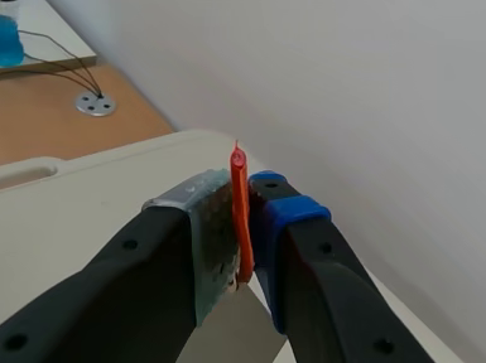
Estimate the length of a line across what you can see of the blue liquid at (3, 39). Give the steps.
Physical size ~ 9.0 cm
Edges: (3, 17), (3, 66)
Size in pixels = 66 - 17 = 49 px
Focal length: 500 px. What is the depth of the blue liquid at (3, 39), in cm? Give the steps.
Depth = focal length * physical size / size in pixels = 500 * 9.0 / 49 = 91.8 cm
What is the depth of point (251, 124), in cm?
81.9
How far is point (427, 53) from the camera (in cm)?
58.3
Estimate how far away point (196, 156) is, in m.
0.597
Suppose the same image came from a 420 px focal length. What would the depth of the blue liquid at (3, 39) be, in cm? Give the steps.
Depth = focal length * physical size / size in pixels = 420 * 9.0 / 49 = 77.1 cm
